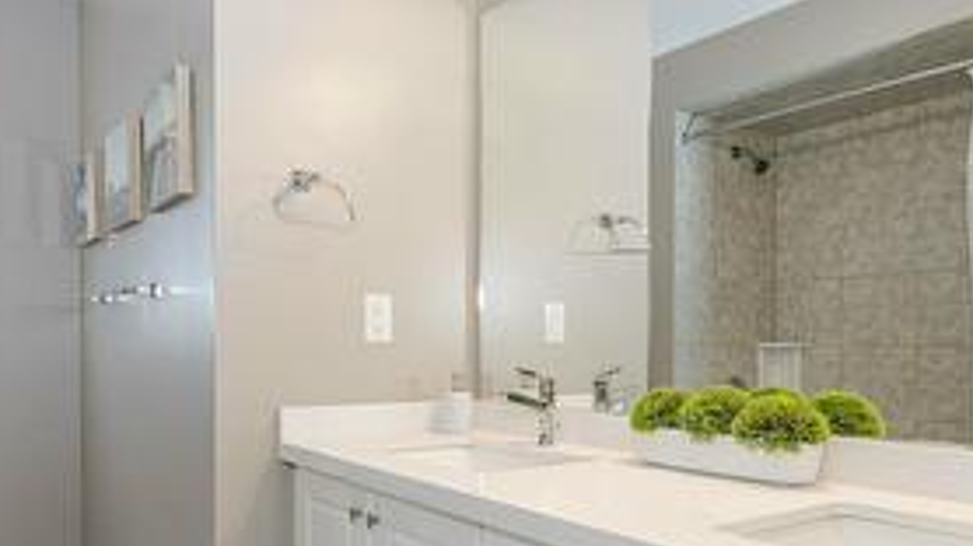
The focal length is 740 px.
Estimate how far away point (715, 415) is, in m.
1.413
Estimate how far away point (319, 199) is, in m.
1.817
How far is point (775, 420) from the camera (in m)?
1.306
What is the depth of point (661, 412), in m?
1.539
